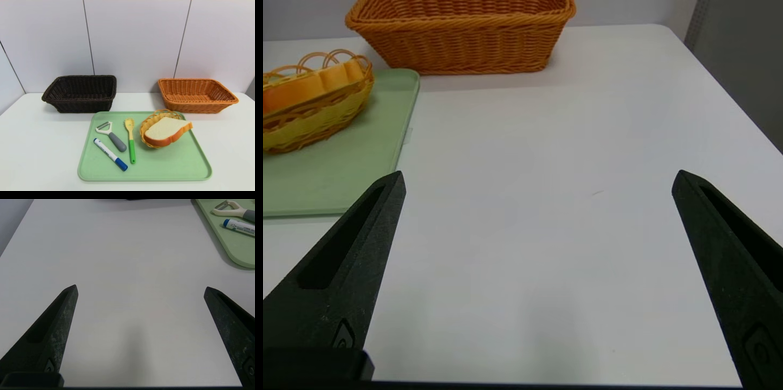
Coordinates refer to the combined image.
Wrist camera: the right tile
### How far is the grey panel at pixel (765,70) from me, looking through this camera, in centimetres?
Around 80 cm.

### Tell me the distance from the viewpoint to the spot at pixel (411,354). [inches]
Somewhere near 9 in.

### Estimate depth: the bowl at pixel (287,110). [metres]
Estimated at 0.33 m.

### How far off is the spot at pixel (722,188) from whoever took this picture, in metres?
Roughly 0.34 m.

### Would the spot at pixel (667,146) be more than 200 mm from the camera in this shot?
yes

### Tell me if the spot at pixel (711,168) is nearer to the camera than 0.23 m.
no

